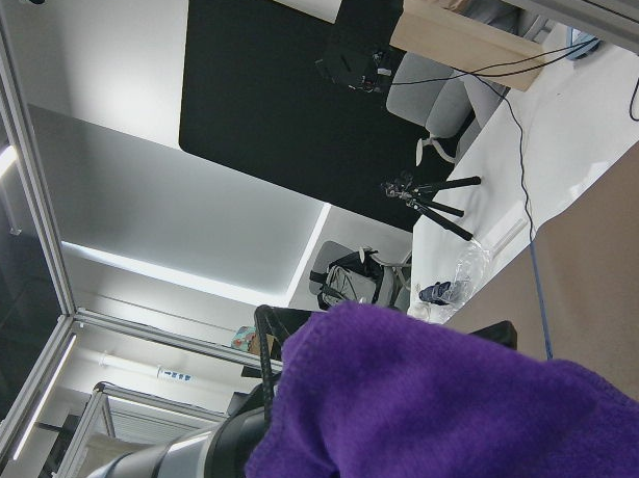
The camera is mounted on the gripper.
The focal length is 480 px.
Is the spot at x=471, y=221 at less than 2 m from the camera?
yes
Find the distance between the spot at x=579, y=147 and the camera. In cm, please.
approximately 99.2 cm
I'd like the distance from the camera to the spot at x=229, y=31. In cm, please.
approximately 262.1 cm
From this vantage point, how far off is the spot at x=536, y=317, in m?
approximately 0.796 m
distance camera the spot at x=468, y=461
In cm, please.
approximately 13.5 cm
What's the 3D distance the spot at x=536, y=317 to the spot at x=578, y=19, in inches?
approximately 18.3 in
